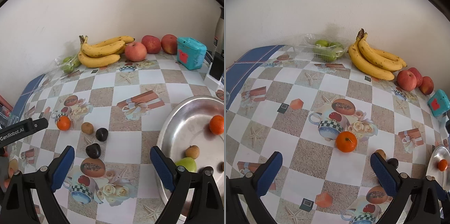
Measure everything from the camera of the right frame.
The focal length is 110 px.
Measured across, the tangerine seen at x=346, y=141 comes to 3.7 centimeters.
